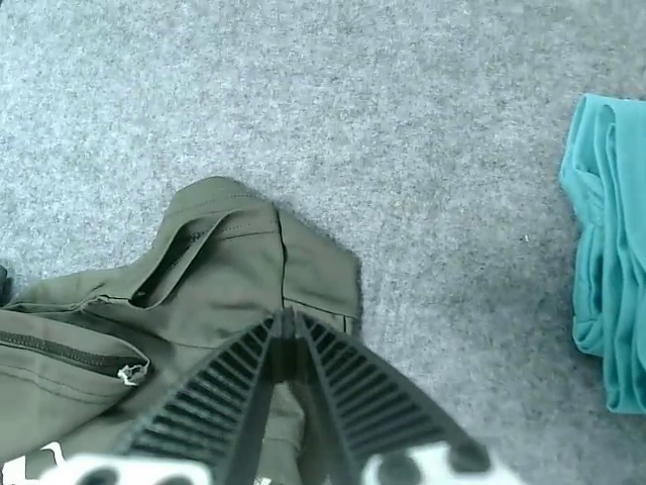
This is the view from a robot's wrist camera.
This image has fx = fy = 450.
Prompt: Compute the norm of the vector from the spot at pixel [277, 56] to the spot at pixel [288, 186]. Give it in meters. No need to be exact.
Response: 0.10 meters

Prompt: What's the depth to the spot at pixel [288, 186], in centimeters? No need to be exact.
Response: 28 centimeters

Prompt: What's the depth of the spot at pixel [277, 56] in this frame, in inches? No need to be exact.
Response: 12 inches

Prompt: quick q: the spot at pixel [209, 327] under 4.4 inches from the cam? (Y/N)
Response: N

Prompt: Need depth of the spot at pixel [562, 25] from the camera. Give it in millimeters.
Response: 264 millimeters

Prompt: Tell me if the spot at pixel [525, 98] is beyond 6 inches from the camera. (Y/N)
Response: Y

